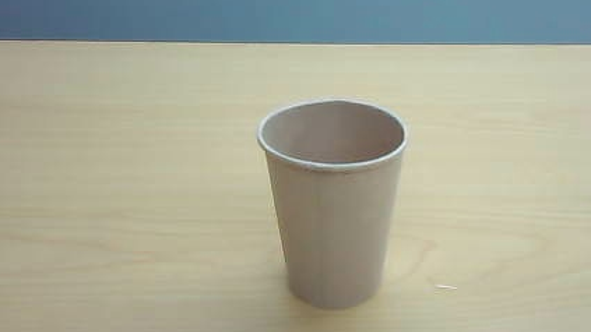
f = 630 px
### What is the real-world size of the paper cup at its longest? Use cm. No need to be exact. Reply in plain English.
close to 11 centimeters

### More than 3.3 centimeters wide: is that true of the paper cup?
Yes.

